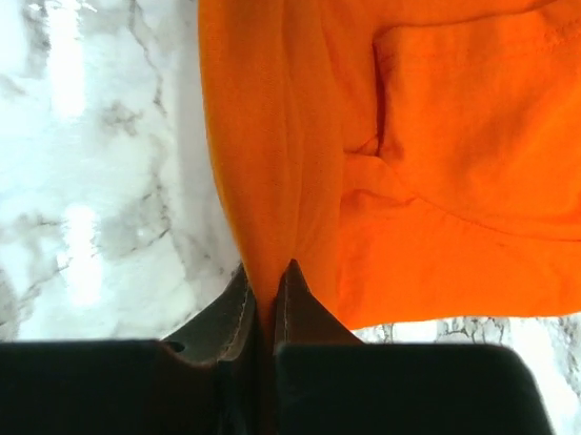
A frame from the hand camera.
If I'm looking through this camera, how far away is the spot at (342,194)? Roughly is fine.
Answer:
19 cm.
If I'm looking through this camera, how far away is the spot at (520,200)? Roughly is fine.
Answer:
21 cm.
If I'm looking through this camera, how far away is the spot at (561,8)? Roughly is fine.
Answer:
20 cm.
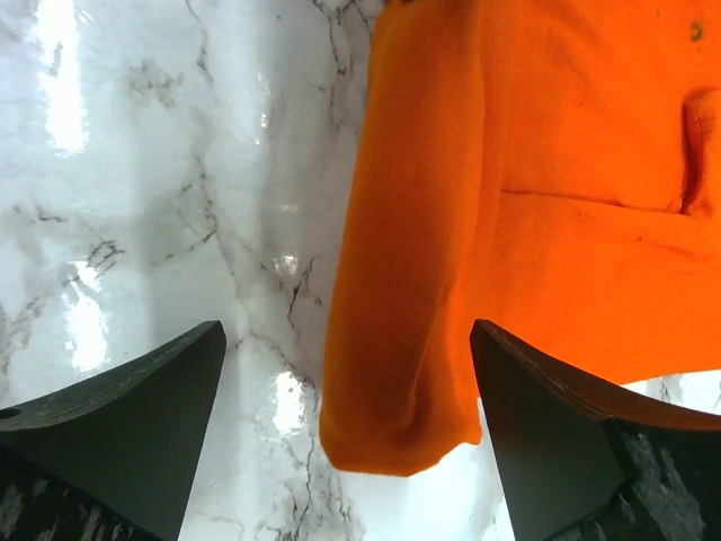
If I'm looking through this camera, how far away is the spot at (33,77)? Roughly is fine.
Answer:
14 cm.
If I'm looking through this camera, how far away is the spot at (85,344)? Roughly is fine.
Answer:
15 cm.
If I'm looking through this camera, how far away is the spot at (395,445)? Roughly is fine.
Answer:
14 cm.
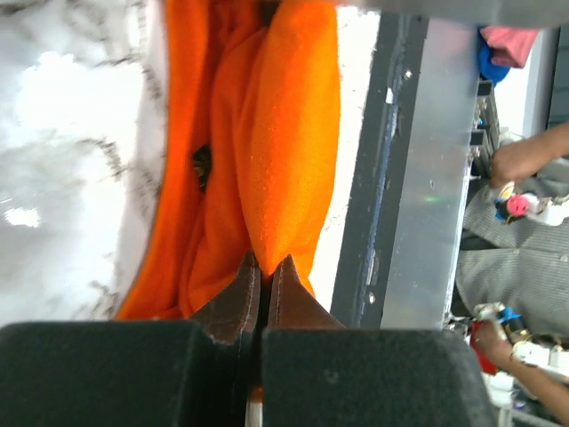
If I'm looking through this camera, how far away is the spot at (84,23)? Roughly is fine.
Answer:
12 cm.
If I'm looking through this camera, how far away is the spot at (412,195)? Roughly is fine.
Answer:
44 cm.
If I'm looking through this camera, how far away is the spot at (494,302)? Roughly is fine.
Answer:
84 cm.
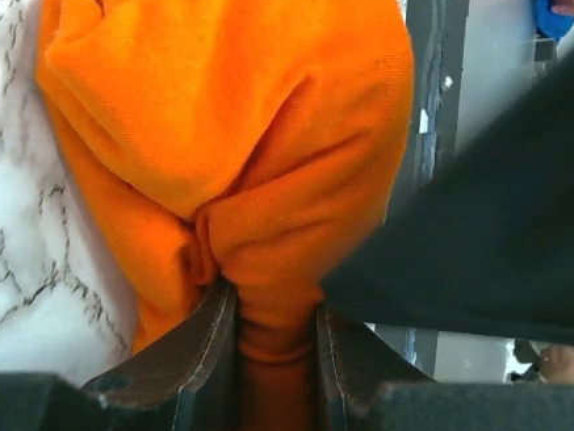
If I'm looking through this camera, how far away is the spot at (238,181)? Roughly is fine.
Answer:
11 cm.
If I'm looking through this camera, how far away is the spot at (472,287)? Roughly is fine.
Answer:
9 cm.
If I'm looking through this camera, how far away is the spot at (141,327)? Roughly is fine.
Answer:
14 cm.
